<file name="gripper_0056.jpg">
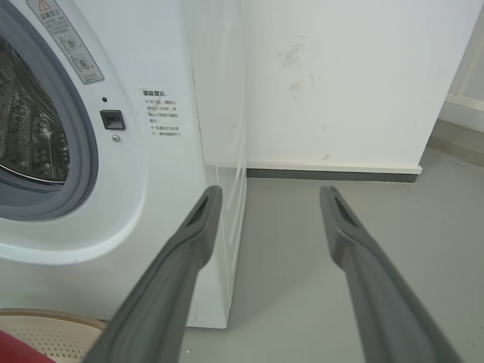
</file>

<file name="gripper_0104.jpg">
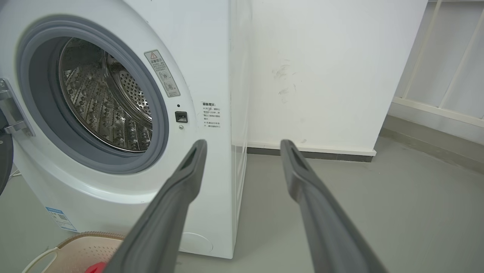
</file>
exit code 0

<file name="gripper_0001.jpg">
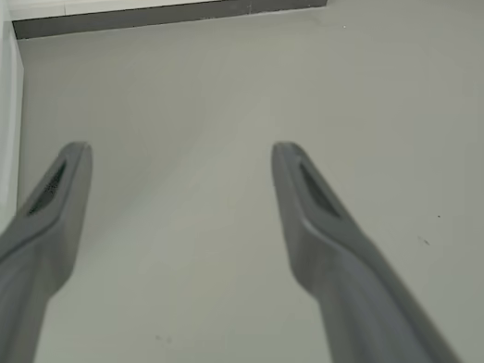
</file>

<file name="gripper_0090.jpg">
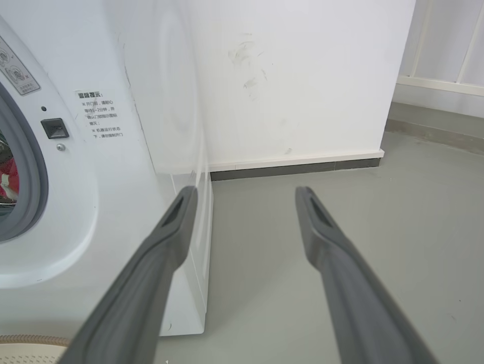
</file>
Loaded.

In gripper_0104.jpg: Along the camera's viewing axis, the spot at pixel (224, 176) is 40.2 centimeters out.
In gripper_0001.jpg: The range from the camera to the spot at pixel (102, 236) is 61.9 centimeters.
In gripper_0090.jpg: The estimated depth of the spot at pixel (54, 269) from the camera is 39.1 centimeters.
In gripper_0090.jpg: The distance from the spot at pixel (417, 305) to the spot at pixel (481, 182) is 66.3 centimeters.
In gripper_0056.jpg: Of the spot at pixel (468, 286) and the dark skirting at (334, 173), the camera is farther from the dark skirting at (334, 173).
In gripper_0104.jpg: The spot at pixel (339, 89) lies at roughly 86.3 centimeters from the camera.
